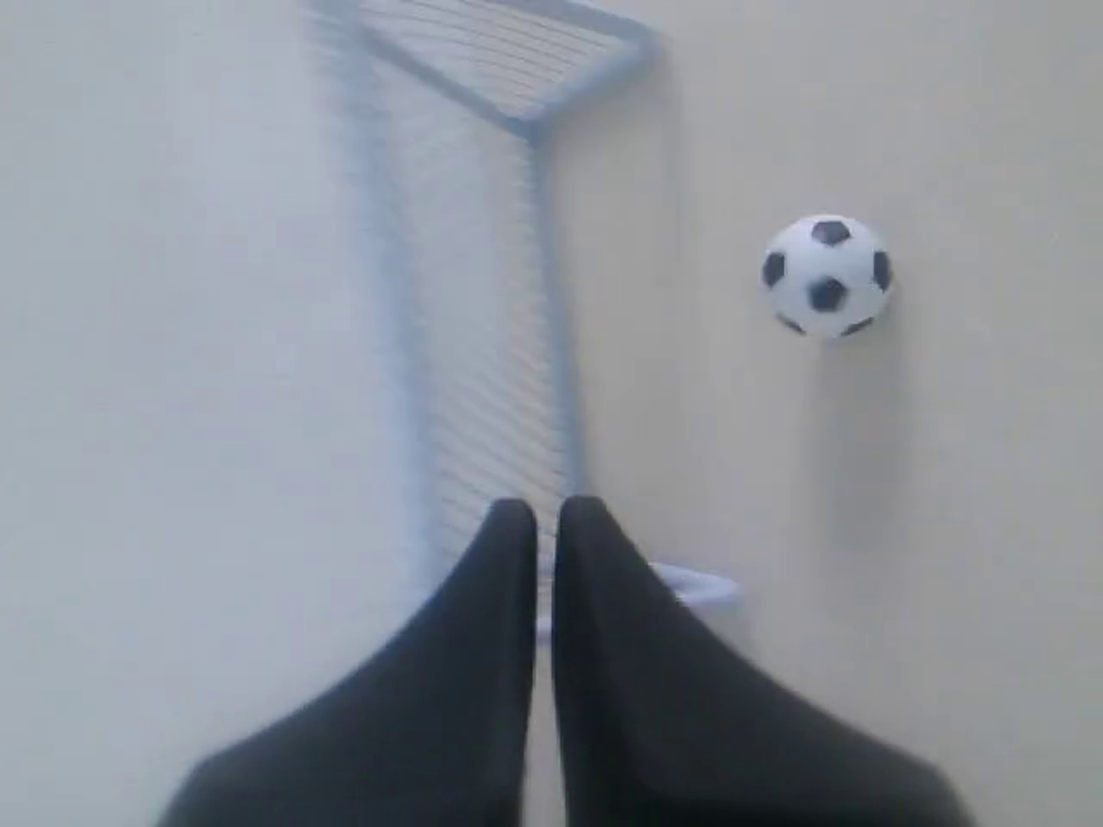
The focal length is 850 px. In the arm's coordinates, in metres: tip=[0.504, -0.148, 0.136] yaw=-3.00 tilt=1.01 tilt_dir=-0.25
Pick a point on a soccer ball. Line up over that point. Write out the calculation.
Soccer ball: at (824, 267)
Where the gripper would land: (1082, 498)
Error right in the image ~ -0.071 m
Error up in the image ~ 0.062 m
Image right, in the arm's axes = (cos(yaw), sin(yaw)) = (cos(-3.00), sin(-3.00)) = (-0.990, -0.141)
Image up, in the arm's axes = (-sin(yaw), cos(yaw)) = (0.141, -0.990)
Move = error right * image right + error up * image up = -0.071 * (-0.990, -0.141) + 0.062 * (0.141, -0.990) = (0.079, -0.051) m
Target = tip + move = (0.504, -0.148) + (0.079, -0.051) = (0.583, -0.199) m
Length of the move = sqrt(0.079**2 + (-0.051)**2) = 0.094 m
Lined up to begin with (within 0.02 m)? 0.094 >= 0.02, so no
